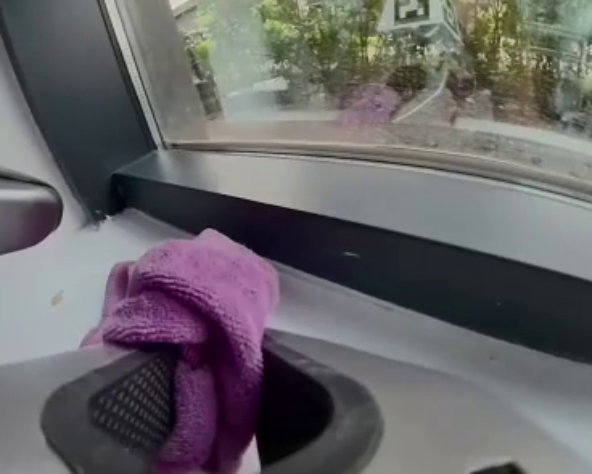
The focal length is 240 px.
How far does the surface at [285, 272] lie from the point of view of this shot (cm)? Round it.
About 17 centimeters.

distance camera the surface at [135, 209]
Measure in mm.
Estimated at 249 millimeters.

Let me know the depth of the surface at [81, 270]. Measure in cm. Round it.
The depth is 18 centimeters.

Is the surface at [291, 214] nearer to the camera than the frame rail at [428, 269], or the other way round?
The frame rail at [428, 269], by the look of it.

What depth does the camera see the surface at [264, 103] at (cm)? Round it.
The camera is 20 centimeters from the surface at [264, 103].

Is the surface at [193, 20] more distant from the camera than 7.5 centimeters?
yes

